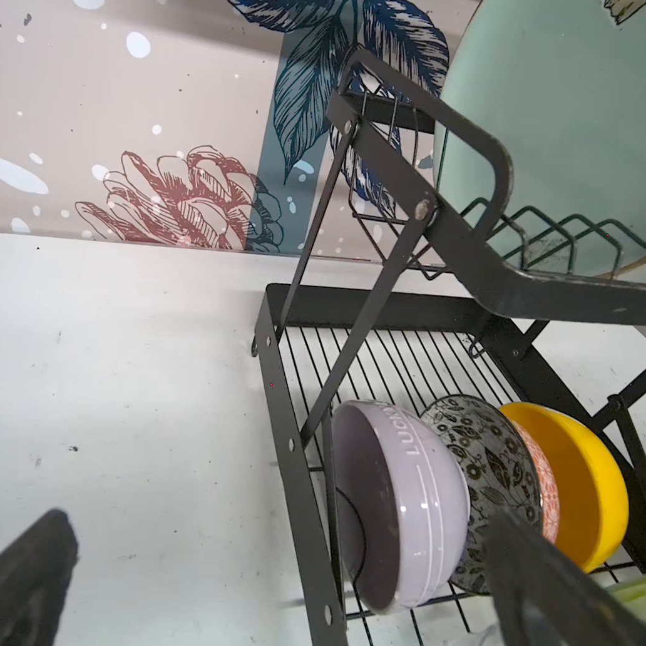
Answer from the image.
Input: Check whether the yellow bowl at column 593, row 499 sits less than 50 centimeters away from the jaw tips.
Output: yes
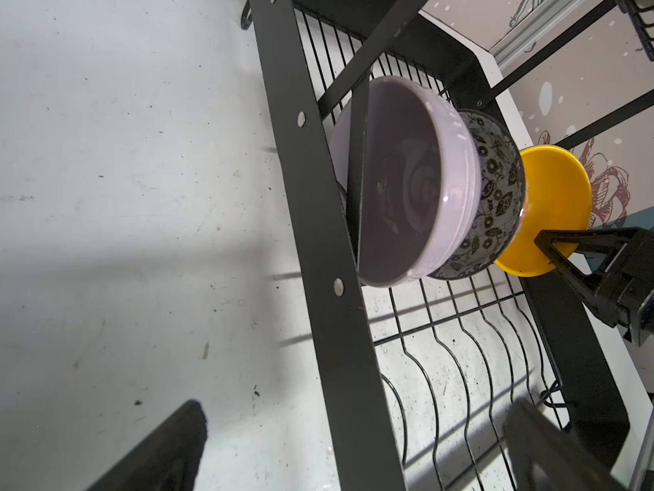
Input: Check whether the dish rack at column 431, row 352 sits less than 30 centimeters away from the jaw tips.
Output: yes
